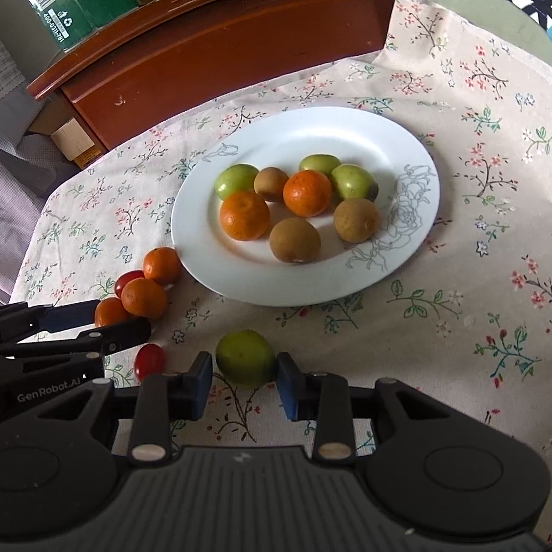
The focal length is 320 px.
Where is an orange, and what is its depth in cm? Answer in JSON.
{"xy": [244, 211], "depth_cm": 19.9}
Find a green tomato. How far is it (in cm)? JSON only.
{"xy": [239, 177], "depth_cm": 22.6}
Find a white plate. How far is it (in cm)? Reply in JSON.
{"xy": [244, 271], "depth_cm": 20.1}
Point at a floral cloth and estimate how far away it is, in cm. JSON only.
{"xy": [480, 322], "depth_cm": 13.6}
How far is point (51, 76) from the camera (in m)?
0.269
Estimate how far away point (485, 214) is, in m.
0.162
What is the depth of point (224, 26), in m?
0.264
